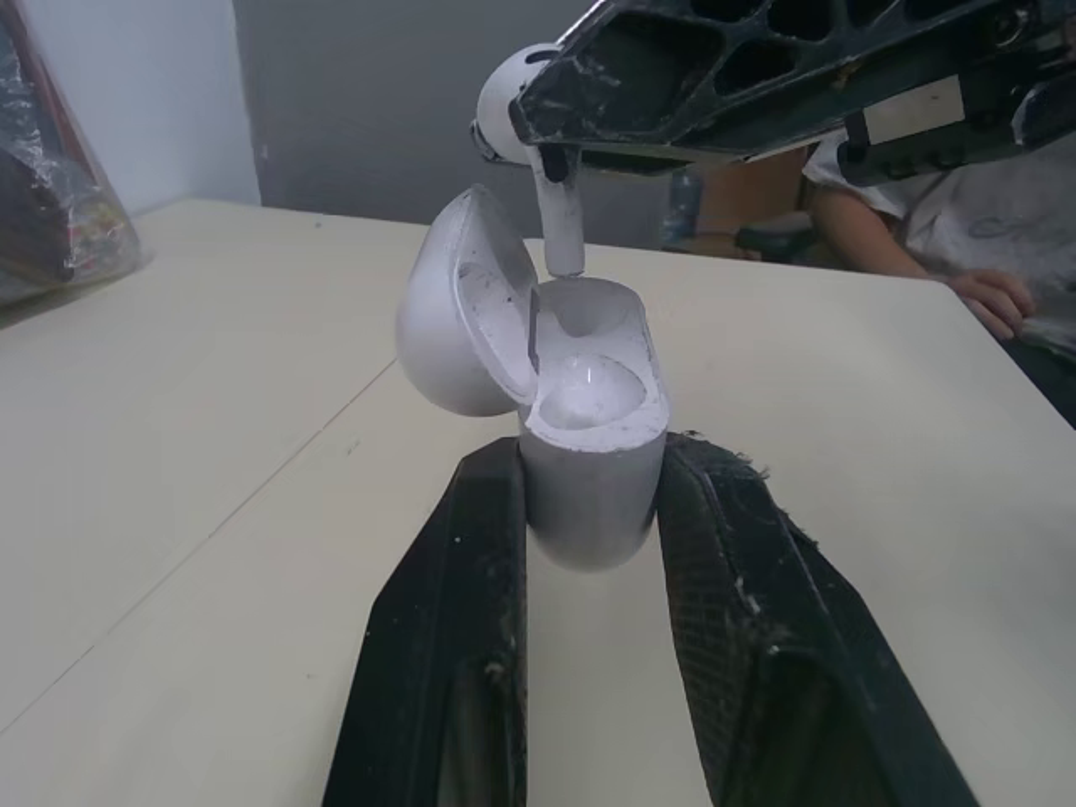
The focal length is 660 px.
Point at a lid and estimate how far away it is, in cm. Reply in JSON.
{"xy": [464, 315], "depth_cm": 8.3}
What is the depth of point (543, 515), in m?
0.09
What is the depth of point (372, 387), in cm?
37.3
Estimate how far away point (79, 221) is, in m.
0.47
